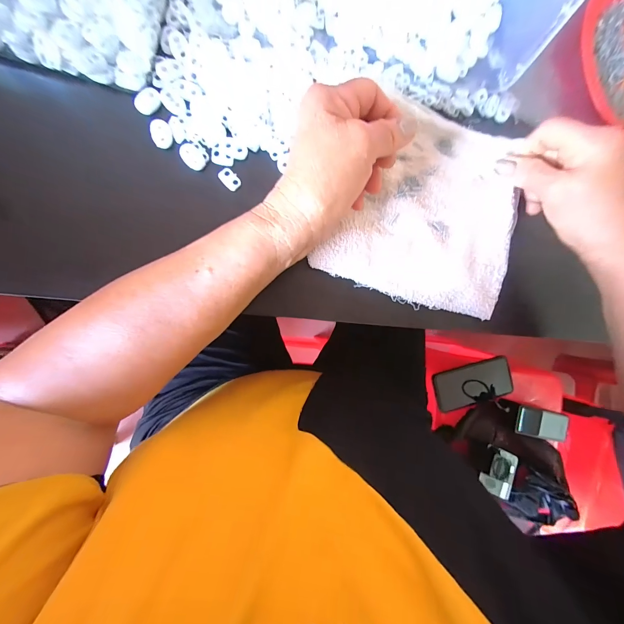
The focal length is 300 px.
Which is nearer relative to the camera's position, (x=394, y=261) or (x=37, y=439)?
(x=37, y=439)

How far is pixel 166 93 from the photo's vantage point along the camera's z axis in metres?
0.258

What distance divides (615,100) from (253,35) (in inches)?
15.53

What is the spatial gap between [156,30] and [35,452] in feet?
1.089

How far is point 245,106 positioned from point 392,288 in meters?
0.207

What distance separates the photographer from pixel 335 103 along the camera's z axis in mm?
188

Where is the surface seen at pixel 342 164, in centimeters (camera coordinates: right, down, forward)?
(1.9, -9.1, 18.6)

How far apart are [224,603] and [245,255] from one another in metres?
0.178

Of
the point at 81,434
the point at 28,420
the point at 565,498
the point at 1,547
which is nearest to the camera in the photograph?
the point at 1,547

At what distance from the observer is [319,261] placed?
265mm

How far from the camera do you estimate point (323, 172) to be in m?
0.187

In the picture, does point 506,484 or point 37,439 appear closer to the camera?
point 37,439

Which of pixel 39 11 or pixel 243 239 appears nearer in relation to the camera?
pixel 243 239

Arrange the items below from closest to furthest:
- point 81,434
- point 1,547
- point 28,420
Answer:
point 1,547 → point 28,420 → point 81,434

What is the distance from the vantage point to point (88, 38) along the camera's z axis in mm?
239

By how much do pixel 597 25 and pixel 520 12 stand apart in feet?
0.318

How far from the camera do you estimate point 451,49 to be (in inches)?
11.54

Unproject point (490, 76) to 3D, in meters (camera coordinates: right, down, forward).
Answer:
(0.177, -0.233, 0.299)

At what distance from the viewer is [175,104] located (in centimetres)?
25.8

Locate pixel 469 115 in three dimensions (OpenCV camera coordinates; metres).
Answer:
(0.160, -0.199, 0.307)

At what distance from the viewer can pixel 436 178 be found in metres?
0.286

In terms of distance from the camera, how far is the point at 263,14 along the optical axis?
0.850 feet

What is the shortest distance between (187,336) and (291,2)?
30.2cm
